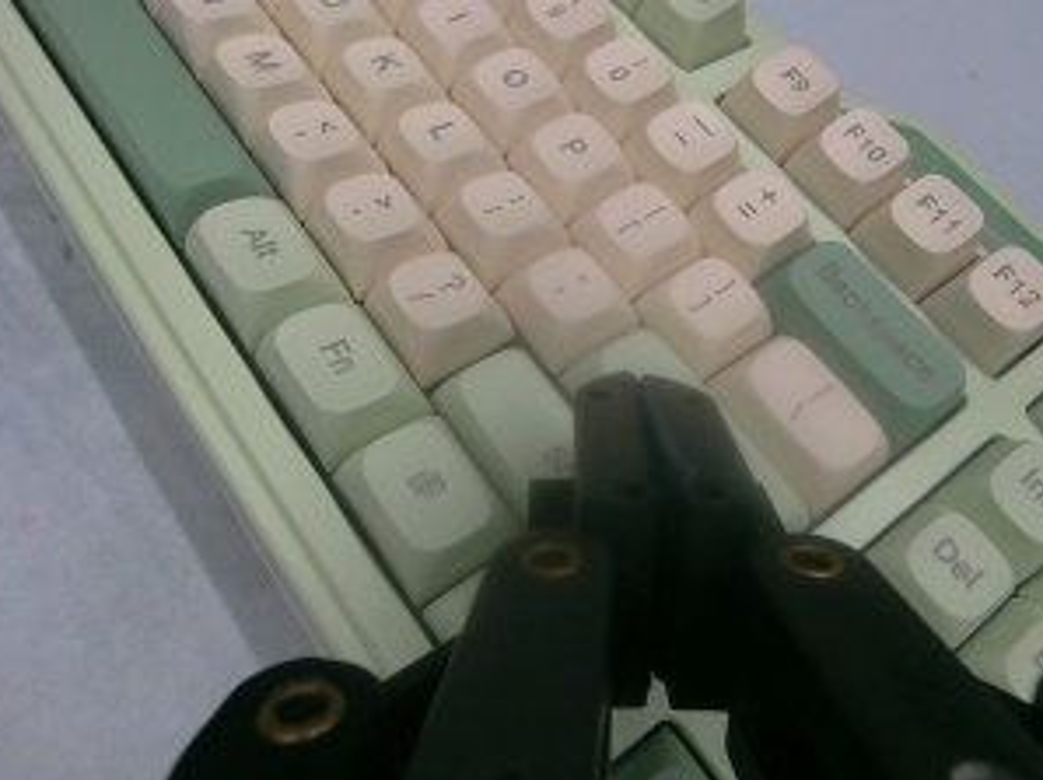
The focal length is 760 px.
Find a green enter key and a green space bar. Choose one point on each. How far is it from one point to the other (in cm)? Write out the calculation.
Green enter key: pixel (838, 306), depth: about 12.6 cm
Green space bar: pixel (159, 120), depth: about 12.4 cm
Offset in the image plane: about 11.6 cm
Depth offset = 12.6 - 12.4 = 0.2 cm
Total distance = sqrt(offset in the image plane^2 + depth offset^2) = sqrt(11.6^2 + 0.2^2) = 11.6 cm
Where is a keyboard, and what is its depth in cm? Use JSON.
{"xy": [432, 208], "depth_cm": 12.9}
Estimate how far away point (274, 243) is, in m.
0.12
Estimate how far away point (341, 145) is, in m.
0.13
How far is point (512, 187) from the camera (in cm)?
12.9
